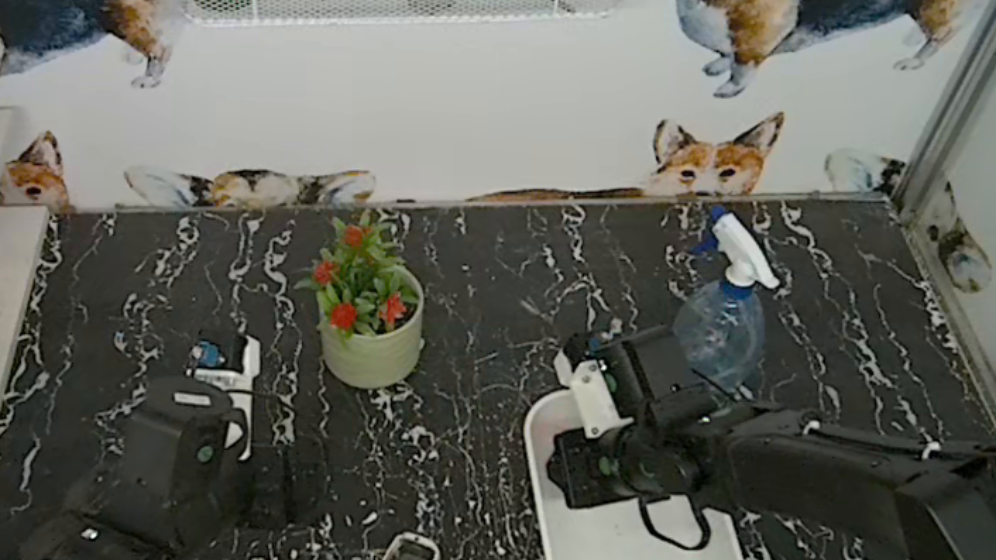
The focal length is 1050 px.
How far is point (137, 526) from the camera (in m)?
0.654
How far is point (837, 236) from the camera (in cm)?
122.7
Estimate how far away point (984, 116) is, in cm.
115.4
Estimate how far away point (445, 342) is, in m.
1.118
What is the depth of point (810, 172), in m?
1.265
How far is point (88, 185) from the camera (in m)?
1.260
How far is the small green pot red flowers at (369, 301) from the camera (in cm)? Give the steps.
True size ≈ 10.3 cm
Edges: (316, 301), (422, 301)
Size in pixels = 422 − 316 = 106 px
Distance from the camera = focal length × true size / size in pixels = 1050 × 10.3 / 106 = 102.0 cm
